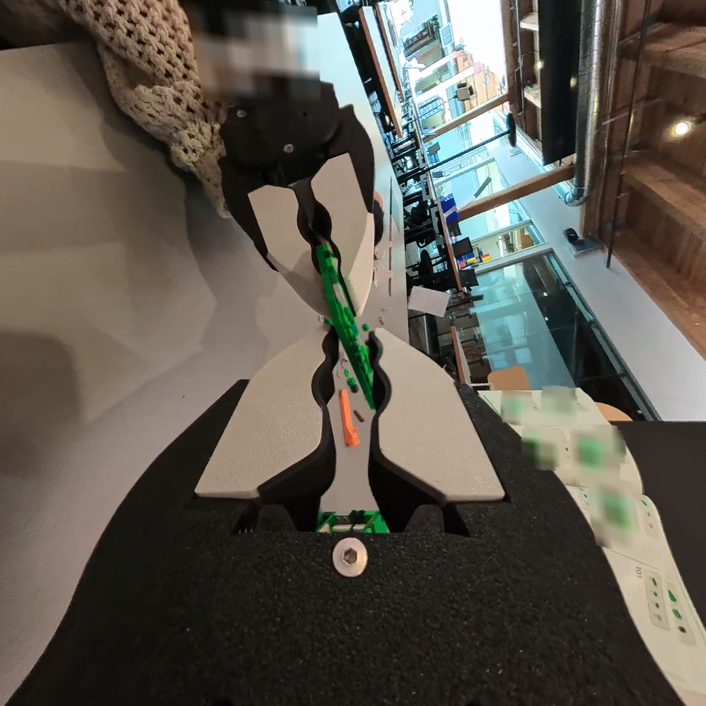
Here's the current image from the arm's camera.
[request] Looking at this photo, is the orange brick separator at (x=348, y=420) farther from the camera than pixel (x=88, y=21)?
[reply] yes
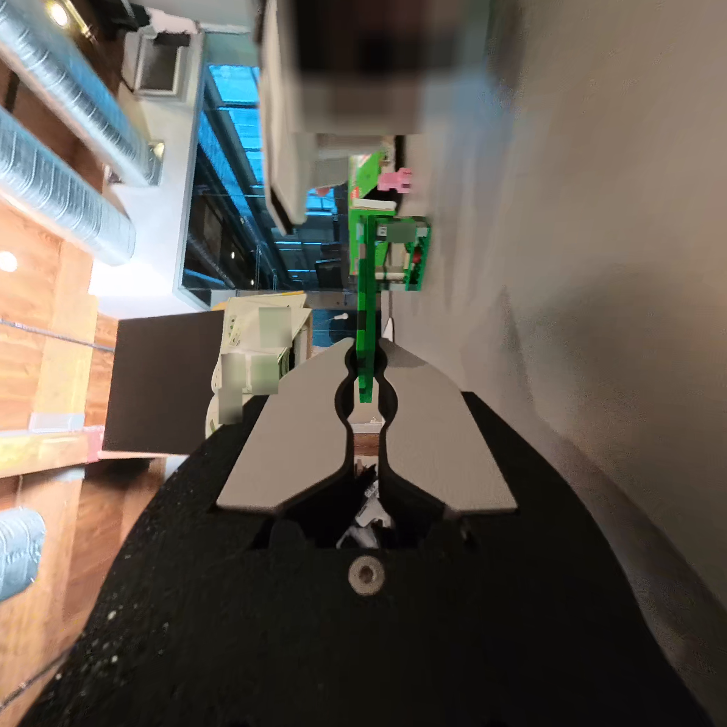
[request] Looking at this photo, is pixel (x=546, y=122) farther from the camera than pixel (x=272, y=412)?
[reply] yes
